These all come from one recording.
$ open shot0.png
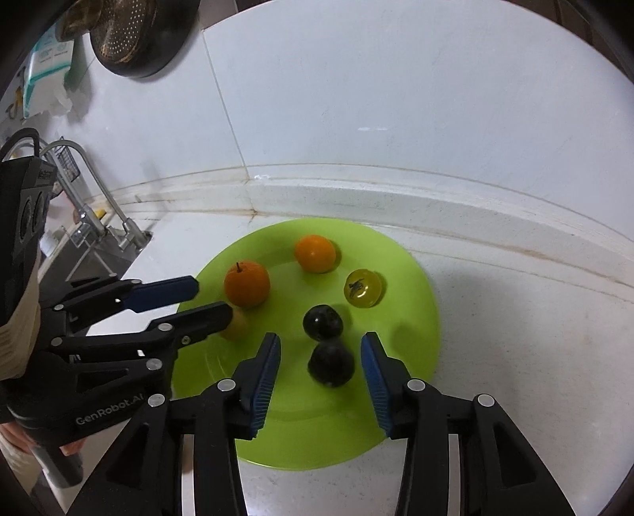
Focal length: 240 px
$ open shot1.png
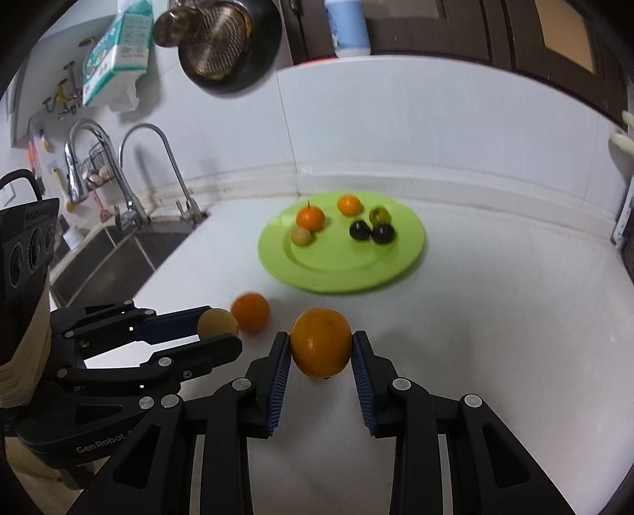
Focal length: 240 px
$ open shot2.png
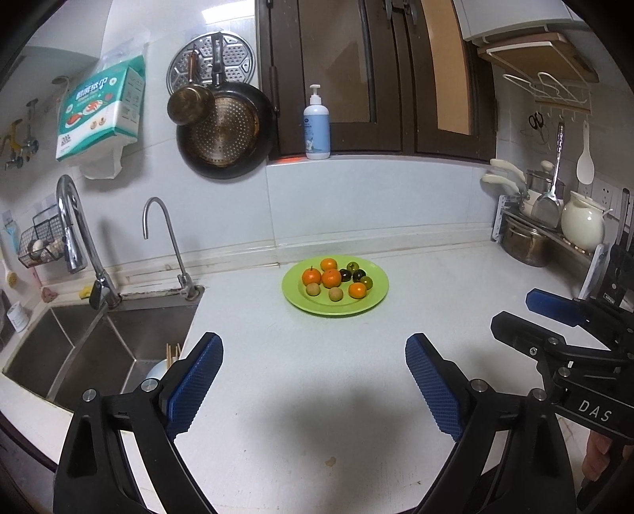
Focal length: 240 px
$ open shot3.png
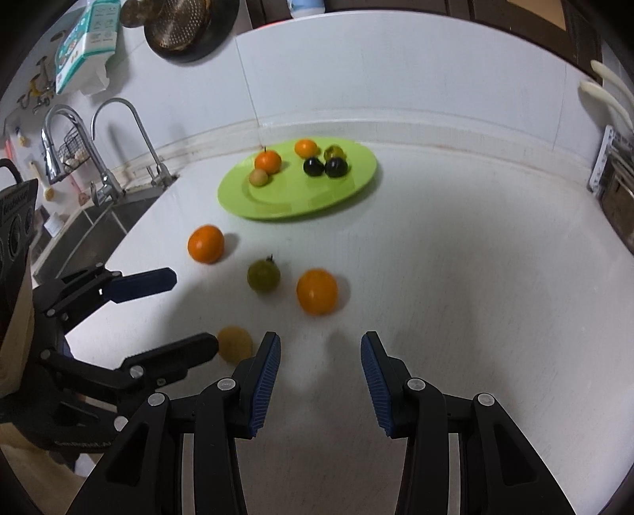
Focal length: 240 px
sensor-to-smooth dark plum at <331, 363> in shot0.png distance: 12.5 cm.
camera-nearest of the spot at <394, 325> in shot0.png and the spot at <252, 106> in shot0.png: The spot at <394, 325> in shot0.png.
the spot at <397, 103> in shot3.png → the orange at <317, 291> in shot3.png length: 35.1 cm.
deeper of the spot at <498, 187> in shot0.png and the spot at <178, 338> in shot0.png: The spot at <498, 187> in shot0.png.
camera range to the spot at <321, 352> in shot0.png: 12.9 cm.
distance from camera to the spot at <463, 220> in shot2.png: 64.2 cm.
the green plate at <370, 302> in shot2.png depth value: 43.2 cm.
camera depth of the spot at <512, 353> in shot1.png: 16.8 cm.
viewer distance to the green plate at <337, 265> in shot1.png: 28.6 cm.
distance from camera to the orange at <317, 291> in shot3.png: 16.9 cm.
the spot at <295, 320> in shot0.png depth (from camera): 19.2 cm.
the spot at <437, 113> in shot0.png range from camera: 15.2 cm.
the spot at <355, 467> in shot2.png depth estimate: 19.8 cm.
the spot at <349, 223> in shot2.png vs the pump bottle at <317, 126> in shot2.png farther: The spot at <349, 223> in shot2.png.
